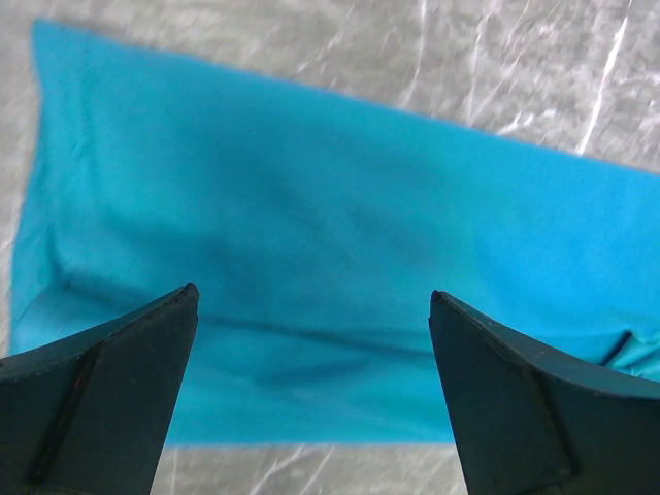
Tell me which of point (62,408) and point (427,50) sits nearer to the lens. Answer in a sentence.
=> That's point (62,408).
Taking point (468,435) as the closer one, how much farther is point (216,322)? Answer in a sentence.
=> My estimate is 0.098 m.
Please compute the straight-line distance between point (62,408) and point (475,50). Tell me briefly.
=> Somewhere around 0.230 m.
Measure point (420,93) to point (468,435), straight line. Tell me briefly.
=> Straight line: 0.166 m.
